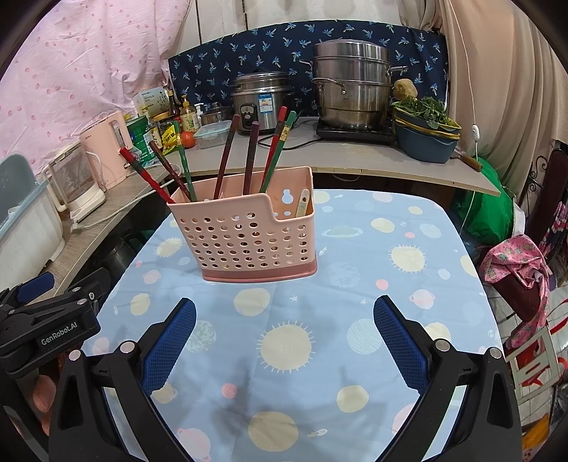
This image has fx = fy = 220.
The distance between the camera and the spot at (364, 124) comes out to 63.9 centimeters.
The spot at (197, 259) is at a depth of 31.8 centimeters.
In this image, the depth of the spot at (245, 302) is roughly 30.2 centimeters.
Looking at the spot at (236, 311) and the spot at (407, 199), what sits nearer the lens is the spot at (236, 311).
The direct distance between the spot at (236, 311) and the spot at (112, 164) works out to 68.2 centimeters.
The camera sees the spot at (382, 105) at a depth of 59.8 centimeters.
